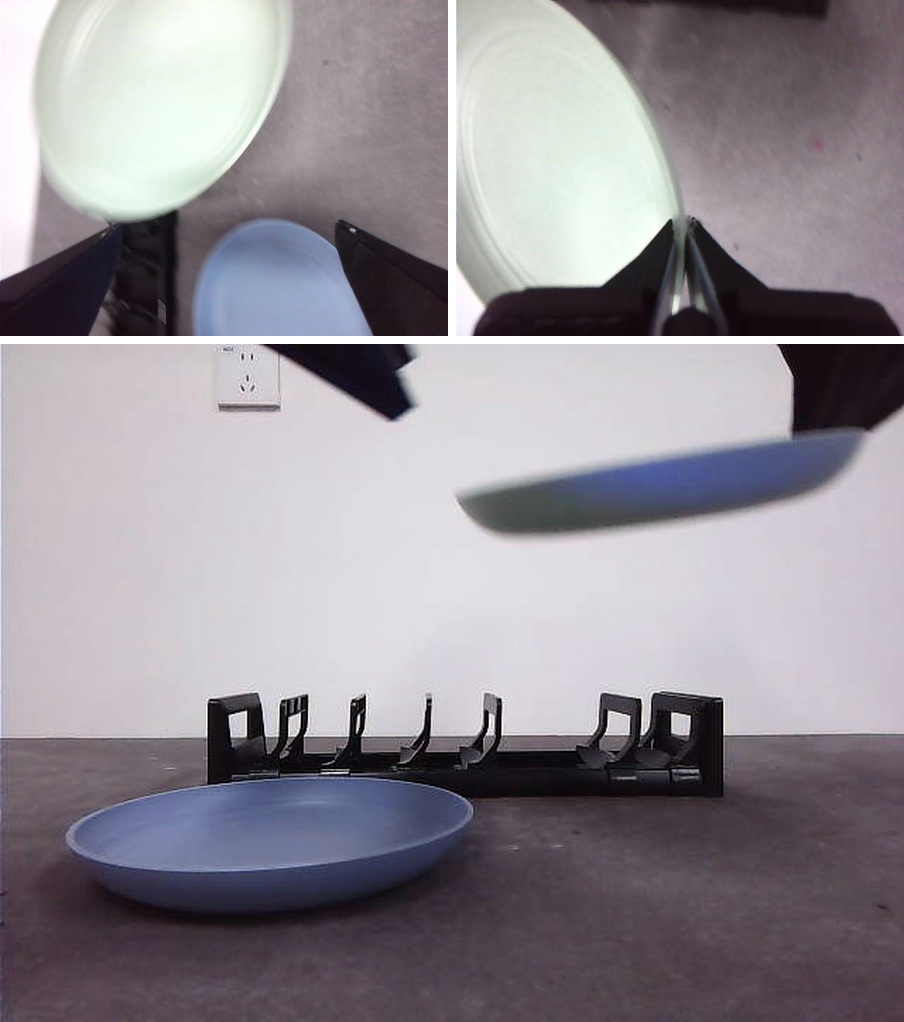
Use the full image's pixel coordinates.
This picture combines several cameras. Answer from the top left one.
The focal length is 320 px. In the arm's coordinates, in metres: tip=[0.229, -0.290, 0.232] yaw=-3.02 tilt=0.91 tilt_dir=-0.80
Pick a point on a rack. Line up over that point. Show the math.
Rack: pixel (147, 274)
Spot straight below the gripper: (228, 232)
Error right in the picture ≈ -0.008 m
Error up in the picture ≈ -0.016 m
Picture right, in the arm's axes = (cos(yaw), sin(yaw)) = (cos(-3.02), sin(-3.02)) = (-0.993, -0.121)
Picture up, in the arm's axes = (-sin(yaw), cos(yaw)) = (0.121, -0.993)
Move = error right × picture right + error up × picture up = -0.008 × (-0.993, -0.121) + (-0.016) × (0.121, -0.993) = (0.006, 0.017) m
Target = tip + move = (0.229, -0.290) + (0.006, 0.017) = (0.235, -0.273) m
Distance to move = √(0.006² + 0.017²) = 0.018 m
Lined up before moving (within 0.02 m)? 0.018 < 0.02, so yes
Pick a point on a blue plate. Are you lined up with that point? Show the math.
Blue plate: pixel (280, 287)
Spot straight below the gripper: (228, 232)
Error right in the picture ≈ -0.097 m (measured parallel to the ground, though from here the point appears right of the landing spot)
Error up in the picture ≈ -0.028 m
Picture right, in the arm's axes = (cos(yaw), sin(yaw)) = (cos(-3.02), sin(-3.02)) = (-0.993, -0.121)
Picture up, in the arm's axes = (-sin(yaw), cos(yaw)) = (0.121, -0.993)
Move = error right × picture right + error up × picture up = -0.097 × (-0.993, -0.121) + (-0.028) × (0.121, -0.993) = (0.093, 0.040) m
Target = tip + move = (0.229, -0.290) + (0.093, 0.040) = (0.322, -0.250) m
Distance to move = √(0.093² + 0.040²) = 0.101 m
Lined up (within 0.02 m)? 0.101 ≥ 0.02, so no
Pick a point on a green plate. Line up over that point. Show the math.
Green plate: pixel (155, 105)
Spot straight below the gripper: (228, 232)
Error right in the picture ≈ -0.095 m
Error up in the picture ≈ 0.108 m
Picture right, in the arm's axes = (cos(yaw), sin(yaw)) = (cos(-3.02), sin(-3.02)) = (-0.993, -0.121)
Picture up, in the arm's axes = (-sin(yaw), cos(yaw)) = (0.121, -0.993)
Move = error right × picture right + error up × picture up = -0.095 × (-0.993, -0.121) + 0.108 × (0.121, -0.993) = (0.107, -0.096) m
Target = tip + move = (0.229, -0.290) + (0.107, -0.096) = (0.336, -0.386) m
Distance to move = √(0.107² + (-0.096)²) = 0.144 m
Lined up before moving (within 0.02 m)? 0.144 ≥ 0.02, so no
